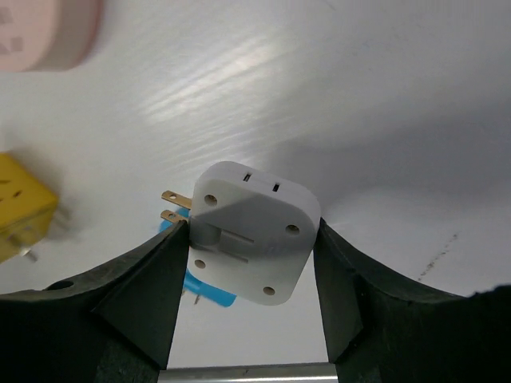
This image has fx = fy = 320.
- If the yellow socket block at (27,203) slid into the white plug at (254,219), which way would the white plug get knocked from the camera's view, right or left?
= right
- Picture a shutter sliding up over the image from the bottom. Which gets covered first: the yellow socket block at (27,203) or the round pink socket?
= the yellow socket block
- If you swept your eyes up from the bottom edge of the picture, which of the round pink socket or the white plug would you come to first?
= the white plug
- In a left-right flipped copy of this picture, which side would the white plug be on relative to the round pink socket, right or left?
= left
